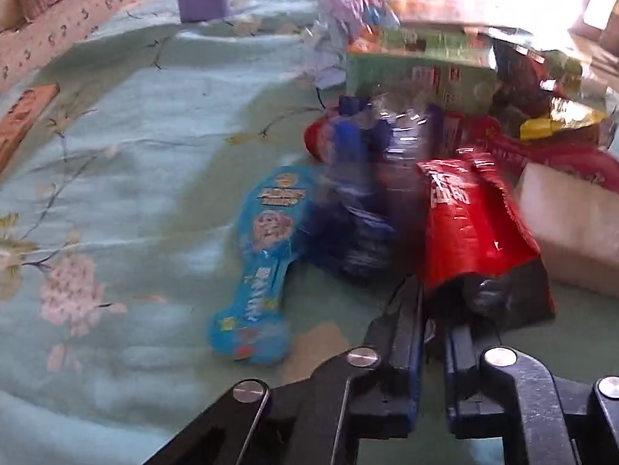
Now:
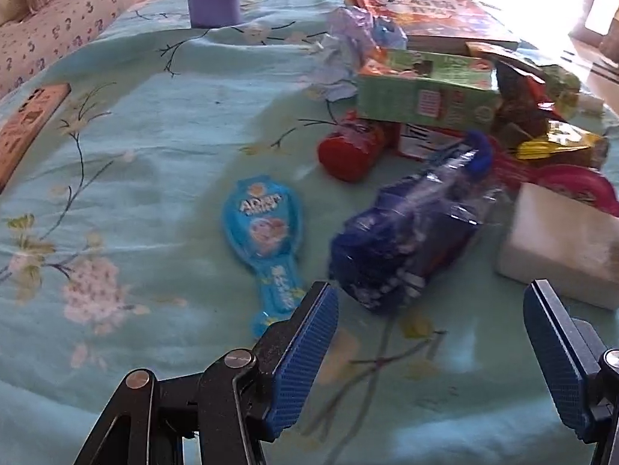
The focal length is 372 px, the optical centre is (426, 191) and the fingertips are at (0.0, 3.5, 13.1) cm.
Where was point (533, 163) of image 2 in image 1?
[537, 143]
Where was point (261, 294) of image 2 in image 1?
[239, 289]
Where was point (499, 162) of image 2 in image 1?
[501, 143]
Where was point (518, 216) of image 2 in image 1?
[523, 199]
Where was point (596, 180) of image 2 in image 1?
[605, 160]
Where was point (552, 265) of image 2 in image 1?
[562, 251]
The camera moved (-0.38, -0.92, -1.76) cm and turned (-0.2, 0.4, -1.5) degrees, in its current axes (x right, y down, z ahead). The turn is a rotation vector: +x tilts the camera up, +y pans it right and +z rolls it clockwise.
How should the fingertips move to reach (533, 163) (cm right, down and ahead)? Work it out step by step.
In image 1: (537, 143)
Lens distortion: too large to triangulate
Depth ≈ 21.6 cm
Right of the camera ≈ 6.4 cm
Down from the camera ≈ -1.7 cm
Offset = (right, down, depth) - fingertips = (6.4, -1.7, 21.6) - (0.0, 3.5, 13.1) = (6.4, -5.2, 8.5) cm
Between the fingers? no
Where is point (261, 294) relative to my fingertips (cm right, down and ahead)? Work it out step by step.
In image 1: (239, 289)
Lens distortion: too large to triangulate
Depth ≈ 15.9 cm
Right of the camera ≈ -7.8 cm
Down from the camera ≈ 4.9 cm
Offset = (right, down, depth) - fingertips = (-7.8, 4.9, 15.9) - (0.0, 3.5, 13.1) = (-7.8, 1.4, 2.8) cm
Between the fingers? no
